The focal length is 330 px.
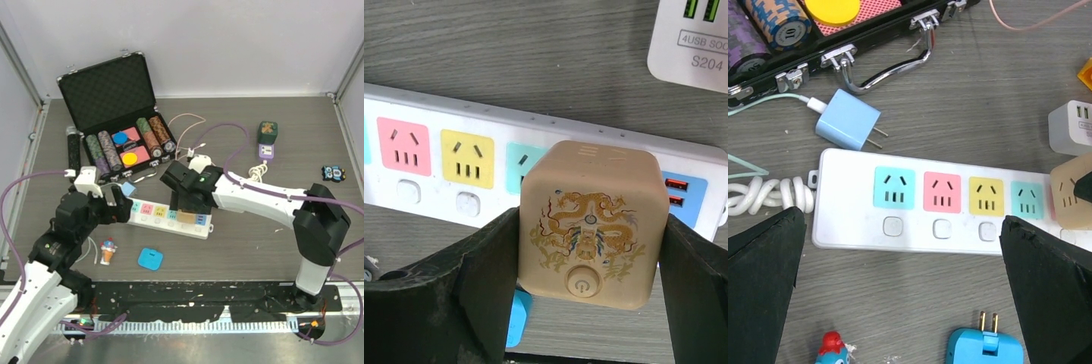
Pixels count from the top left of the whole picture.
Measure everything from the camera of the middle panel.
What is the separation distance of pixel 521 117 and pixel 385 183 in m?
0.11

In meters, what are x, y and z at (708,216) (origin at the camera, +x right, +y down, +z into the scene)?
(0.094, 0.020, 0.179)

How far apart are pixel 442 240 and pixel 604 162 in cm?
19.1

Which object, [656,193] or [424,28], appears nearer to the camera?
[656,193]

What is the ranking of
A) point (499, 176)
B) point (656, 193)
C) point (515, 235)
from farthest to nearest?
point (499, 176) → point (515, 235) → point (656, 193)

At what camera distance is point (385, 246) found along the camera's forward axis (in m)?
0.30

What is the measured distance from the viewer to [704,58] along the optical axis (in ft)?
0.49

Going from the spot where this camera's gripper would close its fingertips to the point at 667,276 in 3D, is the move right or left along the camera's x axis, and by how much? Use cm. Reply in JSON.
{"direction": "right", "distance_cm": 2.6}

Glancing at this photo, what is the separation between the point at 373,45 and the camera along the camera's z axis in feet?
0.76

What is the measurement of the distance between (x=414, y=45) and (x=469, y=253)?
0.18 metres

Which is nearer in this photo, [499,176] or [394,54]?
[499,176]

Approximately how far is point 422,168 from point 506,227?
0.387 ft

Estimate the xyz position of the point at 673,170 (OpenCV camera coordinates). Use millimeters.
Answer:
(71, -6, 175)

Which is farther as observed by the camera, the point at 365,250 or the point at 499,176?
the point at 365,250

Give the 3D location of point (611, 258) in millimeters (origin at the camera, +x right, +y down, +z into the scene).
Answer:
(25, 29, 122)

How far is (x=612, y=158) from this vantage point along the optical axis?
140 millimetres

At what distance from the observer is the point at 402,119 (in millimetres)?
212

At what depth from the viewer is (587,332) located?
0.28 m

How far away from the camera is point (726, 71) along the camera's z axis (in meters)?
0.15

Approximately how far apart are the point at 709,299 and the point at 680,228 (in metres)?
0.04

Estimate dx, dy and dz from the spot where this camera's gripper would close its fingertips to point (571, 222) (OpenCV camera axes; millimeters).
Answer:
(-10, -2, -26)

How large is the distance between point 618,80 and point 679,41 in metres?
0.05

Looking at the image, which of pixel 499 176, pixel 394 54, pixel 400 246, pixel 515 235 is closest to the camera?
pixel 515 235

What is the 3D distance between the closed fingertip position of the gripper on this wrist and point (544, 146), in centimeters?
6.2

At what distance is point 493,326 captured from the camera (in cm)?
11.0

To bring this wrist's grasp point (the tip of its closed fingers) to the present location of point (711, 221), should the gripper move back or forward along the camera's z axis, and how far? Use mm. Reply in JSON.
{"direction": "forward", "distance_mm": 31}

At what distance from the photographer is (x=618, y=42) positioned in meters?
0.19
